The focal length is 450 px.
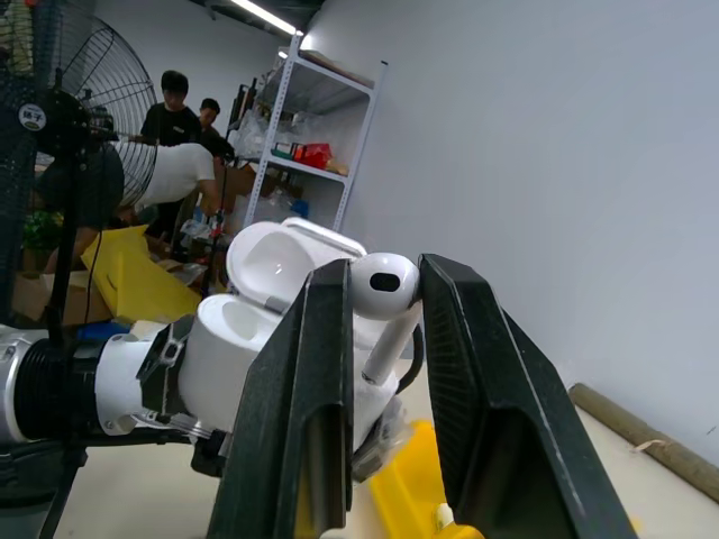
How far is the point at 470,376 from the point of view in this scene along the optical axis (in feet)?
0.209

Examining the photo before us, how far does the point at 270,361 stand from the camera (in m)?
0.068

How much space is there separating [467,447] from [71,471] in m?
0.289

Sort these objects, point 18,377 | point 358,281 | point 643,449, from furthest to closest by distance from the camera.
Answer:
1. point 643,449
2. point 18,377
3. point 358,281

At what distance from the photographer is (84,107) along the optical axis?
2.984ft

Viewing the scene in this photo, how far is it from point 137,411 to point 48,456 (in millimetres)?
60

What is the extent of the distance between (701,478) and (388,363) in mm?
770

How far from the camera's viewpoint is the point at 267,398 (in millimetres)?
63

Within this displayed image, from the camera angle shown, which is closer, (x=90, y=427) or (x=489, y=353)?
(x=489, y=353)

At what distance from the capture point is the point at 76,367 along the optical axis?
250 mm

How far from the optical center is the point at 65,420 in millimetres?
248

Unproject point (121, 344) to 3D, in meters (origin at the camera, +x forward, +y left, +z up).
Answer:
(0.263, 0.139, -0.046)

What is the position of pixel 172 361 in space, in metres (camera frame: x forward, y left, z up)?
(0.231, 0.095, -0.049)

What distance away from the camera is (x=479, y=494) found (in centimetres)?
6.7

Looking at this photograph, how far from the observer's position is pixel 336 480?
0.065 metres

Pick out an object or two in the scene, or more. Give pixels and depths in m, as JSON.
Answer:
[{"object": "earbud", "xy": [382, 290], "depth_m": 0.098}, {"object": "open case", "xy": [242, 337], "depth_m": 0.199}]

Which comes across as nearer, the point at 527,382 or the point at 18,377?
the point at 527,382

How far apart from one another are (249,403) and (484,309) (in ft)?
0.129
